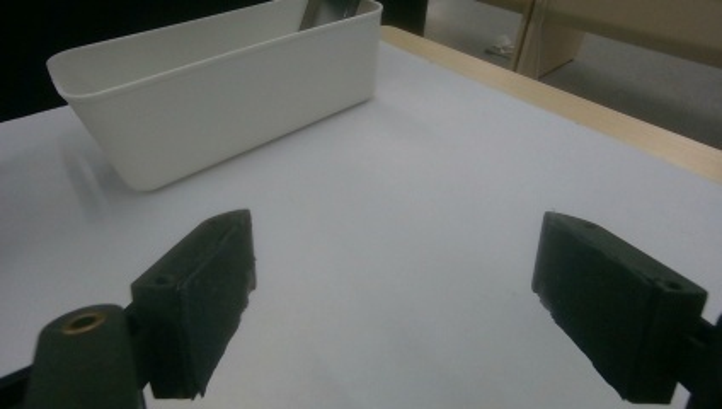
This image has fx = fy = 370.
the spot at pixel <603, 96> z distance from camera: 171.9 cm
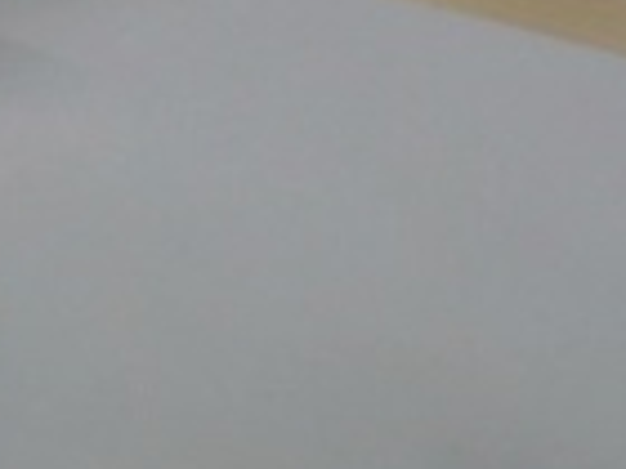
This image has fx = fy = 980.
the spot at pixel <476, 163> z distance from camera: 35.1 cm
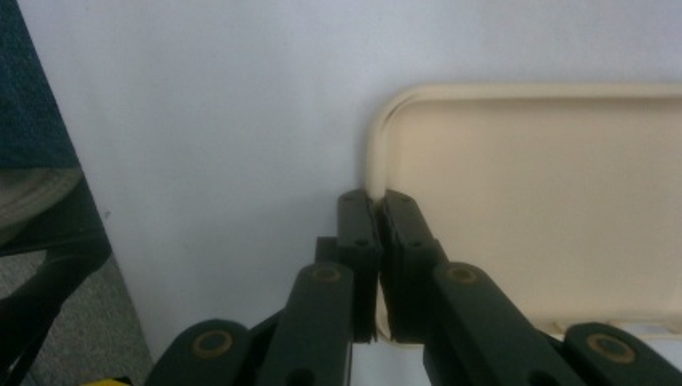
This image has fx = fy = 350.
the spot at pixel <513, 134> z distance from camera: 11.0 cm
